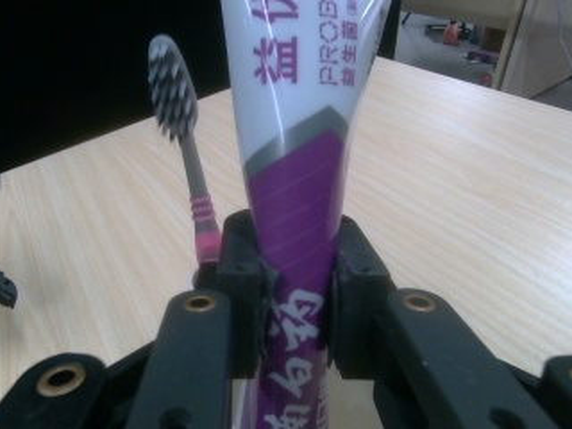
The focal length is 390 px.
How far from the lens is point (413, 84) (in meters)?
0.506

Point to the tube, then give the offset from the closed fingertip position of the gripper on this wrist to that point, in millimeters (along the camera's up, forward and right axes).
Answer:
(301, 161), offset (16, -40, 5)

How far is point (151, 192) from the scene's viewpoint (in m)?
0.370

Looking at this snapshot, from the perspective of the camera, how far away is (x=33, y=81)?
49.9cm

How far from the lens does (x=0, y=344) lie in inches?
9.76

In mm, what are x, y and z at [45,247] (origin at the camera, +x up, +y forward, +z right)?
(-29, 319, -209)

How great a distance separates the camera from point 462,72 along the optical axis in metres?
2.117

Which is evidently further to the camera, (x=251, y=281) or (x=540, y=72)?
(x=540, y=72)

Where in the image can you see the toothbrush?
(185, 145)

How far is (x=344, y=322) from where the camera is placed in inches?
3.02

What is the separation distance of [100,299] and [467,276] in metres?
0.258

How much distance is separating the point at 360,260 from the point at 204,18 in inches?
24.18

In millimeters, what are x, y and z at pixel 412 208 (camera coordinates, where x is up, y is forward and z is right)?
(5, 329, 102)

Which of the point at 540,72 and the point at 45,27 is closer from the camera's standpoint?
the point at 45,27

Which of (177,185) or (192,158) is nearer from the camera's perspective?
(192,158)

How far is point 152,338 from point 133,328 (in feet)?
0.059

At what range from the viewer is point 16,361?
0.237 meters

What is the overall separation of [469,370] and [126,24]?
0.614 m

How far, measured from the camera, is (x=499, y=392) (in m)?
0.052
